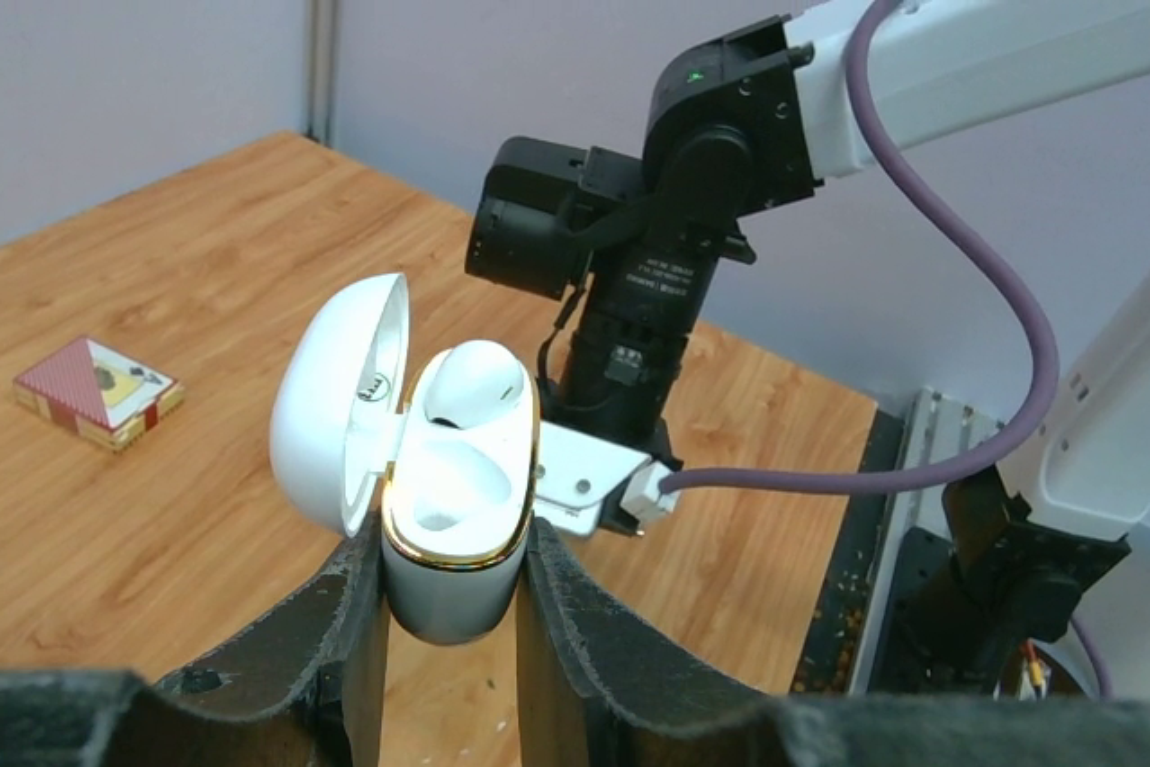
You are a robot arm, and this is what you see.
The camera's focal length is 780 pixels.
Q1. What's the range from the camera to the white charging case? Round it.
A1. 0.11 meters

Q2. What's the 3D distance the earbud at x=474, y=395 to the white charging case at x=346, y=442? Round it.
A2. 0.03 meters

Q3. Can you tell how far the earbud at x=474, y=395 is from the camera? Round it.
A3. 0.13 meters

